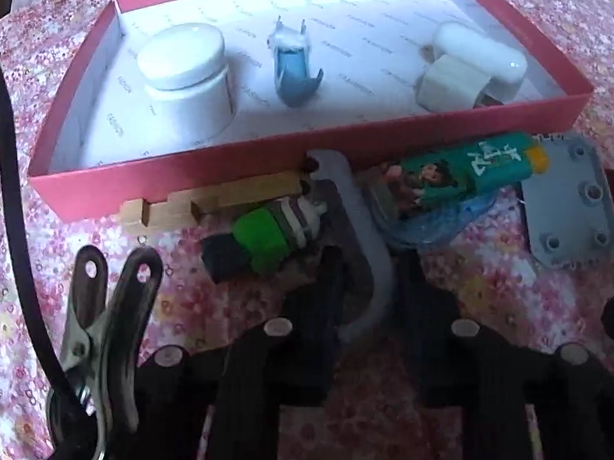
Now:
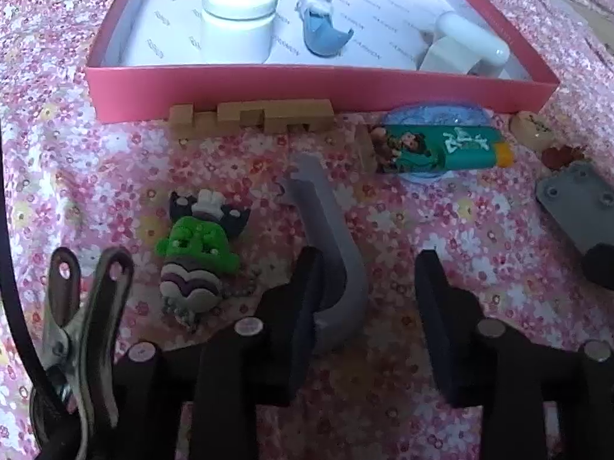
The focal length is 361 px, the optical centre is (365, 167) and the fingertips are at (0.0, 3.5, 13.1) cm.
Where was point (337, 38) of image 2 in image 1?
[302, 86]
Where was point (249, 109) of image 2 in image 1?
[200, 198]
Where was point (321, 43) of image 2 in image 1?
[287, 92]
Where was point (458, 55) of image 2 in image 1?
[462, 78]
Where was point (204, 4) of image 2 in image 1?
[143, 76]
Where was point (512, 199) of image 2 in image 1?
[538, 261]
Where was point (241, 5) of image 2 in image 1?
[179, 71]
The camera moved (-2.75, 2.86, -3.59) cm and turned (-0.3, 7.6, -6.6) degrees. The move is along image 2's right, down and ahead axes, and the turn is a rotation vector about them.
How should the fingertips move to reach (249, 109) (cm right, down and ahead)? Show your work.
In image 1: (200, 198)
Lens distortion: large, but it mostly cancels out here
With the camera's turn undone = (200, 198) rotated by (0.3, -7.6, 6.6) degrees = (136, 175)
Parallax in x = 136 − 249 = -113 px
Pixels from centre = 136 − 365 = -229 px
Depth = (focal length × move right − pixels from centre × move ahead) ÷ parallax = (361 × (-2.75) − (-229) × (-3.59)) ÷ (-113) = (-992.75 − 822.11) ÷ (-113) = -1814.86 ÷ (-113) = 16.1 cm
Right of the camera ≈ -5.4 cm
Down from the camera ≈ -2.7 cm
From the fingertips = (right, down, depth) − fingertips = (-5.4, -2.7, 16.1) − (0.0, 3.5, 13.1) = (-5.4, -6.2, 3.0) cm
Between the fingers? no
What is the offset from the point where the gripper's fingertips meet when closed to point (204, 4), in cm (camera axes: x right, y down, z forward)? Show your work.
In image 1: (143, 76)
Lens distortion: too large to triangulate
Depth ≈ 15.3 cm
Right of the camera ≈ -8.0 cm
Down from the camera ≈ -8.1 cm
From the fingertips = (right, down, depth) − fingertips = (-8.0, -8.1, 15.3) − (0.0, 3.5, 13.1) = (-8.0, -11.6, 2.2) cm
Between the fingers? no
